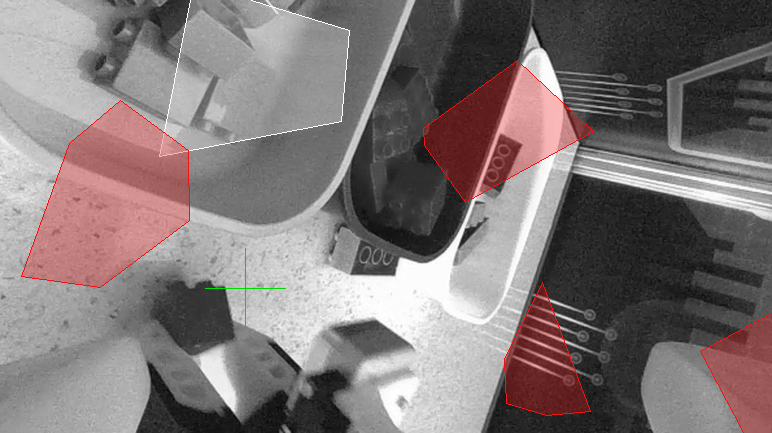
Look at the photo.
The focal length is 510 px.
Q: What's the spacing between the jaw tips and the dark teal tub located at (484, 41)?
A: about 36.5 centimeters
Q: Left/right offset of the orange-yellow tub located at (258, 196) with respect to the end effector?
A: left by 6.4 centimeters
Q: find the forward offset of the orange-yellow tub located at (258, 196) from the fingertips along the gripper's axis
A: about 14.1 centimeters
